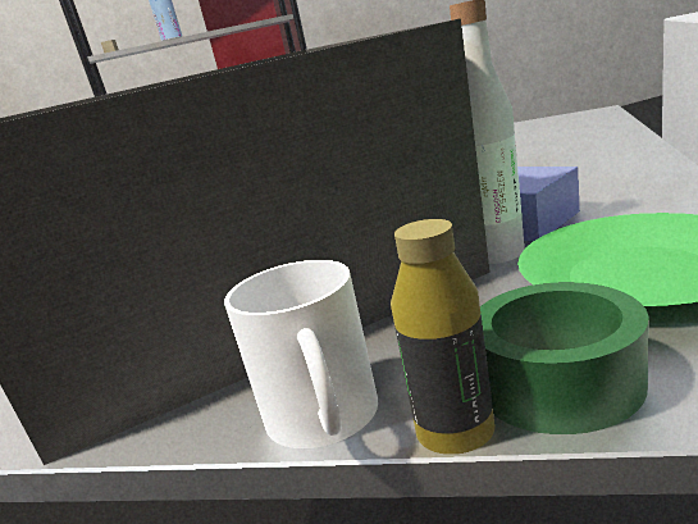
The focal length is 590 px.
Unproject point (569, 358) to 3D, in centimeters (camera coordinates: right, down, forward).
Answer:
(11.9, 5.2, 31.1)

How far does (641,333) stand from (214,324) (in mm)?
289

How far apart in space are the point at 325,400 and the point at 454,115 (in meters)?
0.289

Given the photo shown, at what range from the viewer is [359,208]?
0.476 m

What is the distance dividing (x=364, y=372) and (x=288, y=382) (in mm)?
51

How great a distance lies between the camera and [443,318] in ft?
0.980

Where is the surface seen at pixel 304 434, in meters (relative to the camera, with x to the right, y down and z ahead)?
(-0.028, 0.107, 0.359)

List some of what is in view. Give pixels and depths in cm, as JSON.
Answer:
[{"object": "plate", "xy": [656, 256], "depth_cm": 50.4}, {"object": "bottle", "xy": [492, 137], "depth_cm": 53.1}, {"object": "mug", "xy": [286, 360], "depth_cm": 34.0}]

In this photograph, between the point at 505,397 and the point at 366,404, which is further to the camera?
the point at 366,404

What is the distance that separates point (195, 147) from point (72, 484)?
247 mm

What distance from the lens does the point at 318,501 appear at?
1.183 metres

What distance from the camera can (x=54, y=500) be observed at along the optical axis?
41.0 centimetres

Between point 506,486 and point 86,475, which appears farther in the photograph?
point 86,475

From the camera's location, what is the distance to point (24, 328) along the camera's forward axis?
15.08 inches

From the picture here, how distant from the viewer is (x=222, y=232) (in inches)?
16.90

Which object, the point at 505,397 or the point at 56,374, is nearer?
the point at 505,397

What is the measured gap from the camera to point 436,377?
1.023 ft

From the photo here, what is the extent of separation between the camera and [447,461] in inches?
12.88
